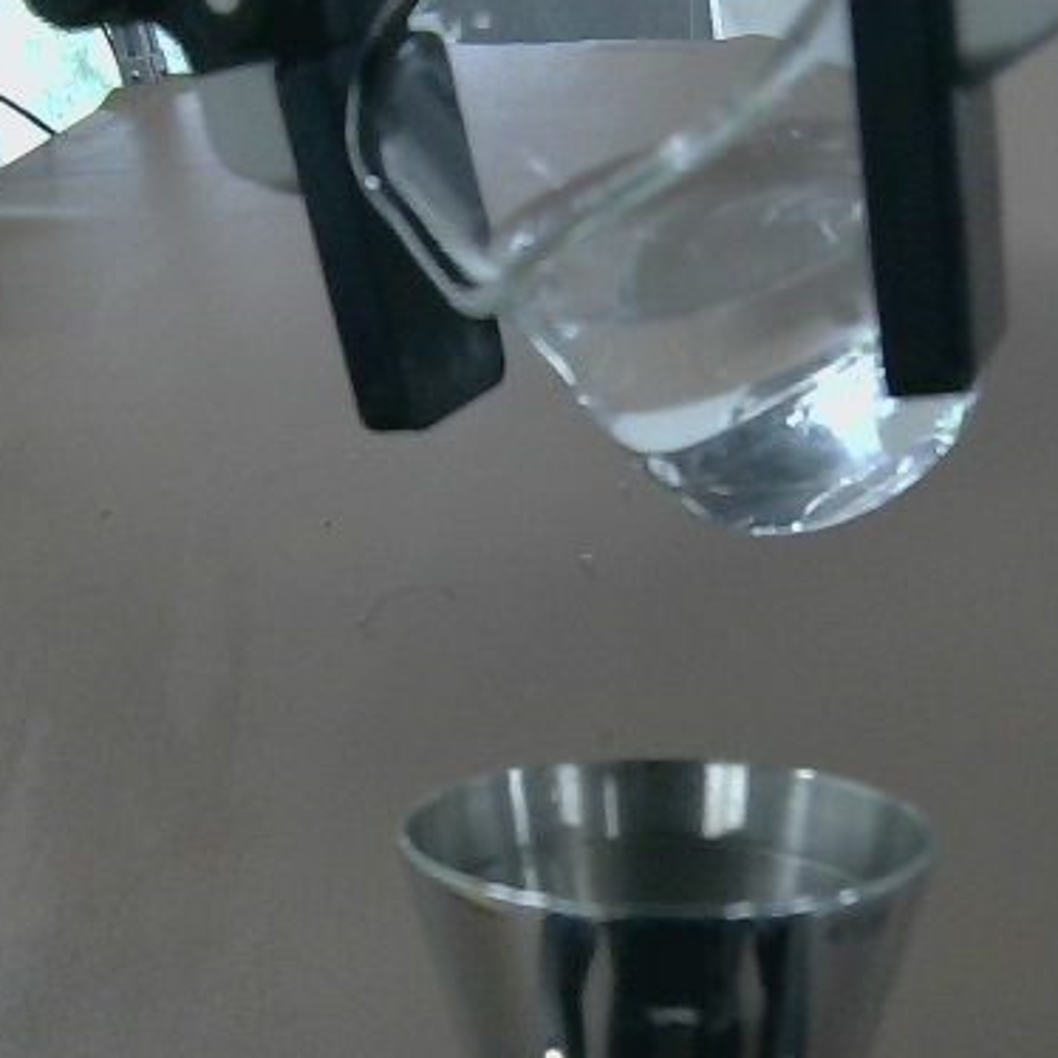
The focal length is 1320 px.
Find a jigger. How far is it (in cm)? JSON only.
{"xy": [669, 937], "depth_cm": 10.0}
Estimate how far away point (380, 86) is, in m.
0.15
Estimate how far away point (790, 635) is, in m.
0.39
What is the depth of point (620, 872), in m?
0.14
